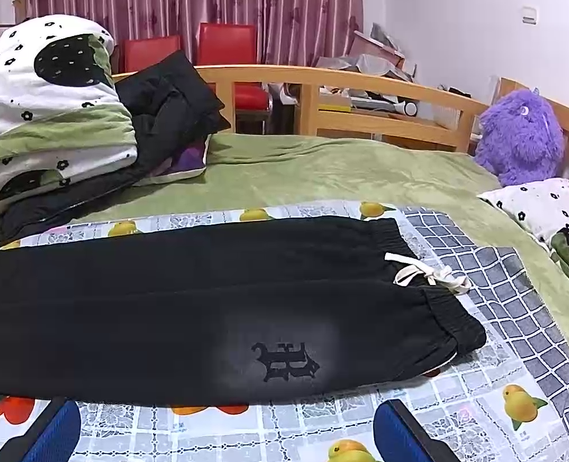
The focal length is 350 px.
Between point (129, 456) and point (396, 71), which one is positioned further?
point (396, 71)

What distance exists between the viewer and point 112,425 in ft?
0.924

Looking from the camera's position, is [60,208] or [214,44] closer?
[60,208]

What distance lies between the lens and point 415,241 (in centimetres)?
63.6

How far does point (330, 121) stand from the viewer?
1.188 meters

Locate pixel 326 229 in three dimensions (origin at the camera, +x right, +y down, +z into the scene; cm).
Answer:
(7.4, -0.3, 61.5)

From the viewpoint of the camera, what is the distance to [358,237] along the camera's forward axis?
1.972 ft

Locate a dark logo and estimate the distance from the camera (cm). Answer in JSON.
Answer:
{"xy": [286, 361], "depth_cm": 36.7}

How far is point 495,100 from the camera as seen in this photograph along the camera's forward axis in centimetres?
136.5

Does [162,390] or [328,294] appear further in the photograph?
[328,294]

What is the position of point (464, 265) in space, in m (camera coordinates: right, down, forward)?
(0.329, 0.046, 0.580)

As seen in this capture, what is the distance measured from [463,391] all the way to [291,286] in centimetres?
26.3

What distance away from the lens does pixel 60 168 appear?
2.057 ft

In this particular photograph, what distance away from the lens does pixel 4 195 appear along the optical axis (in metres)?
0.598

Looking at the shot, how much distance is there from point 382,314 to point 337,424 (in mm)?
164

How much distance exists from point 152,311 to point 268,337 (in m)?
0.150

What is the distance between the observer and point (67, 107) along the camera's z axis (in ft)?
1.972

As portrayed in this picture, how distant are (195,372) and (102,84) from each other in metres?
0.665
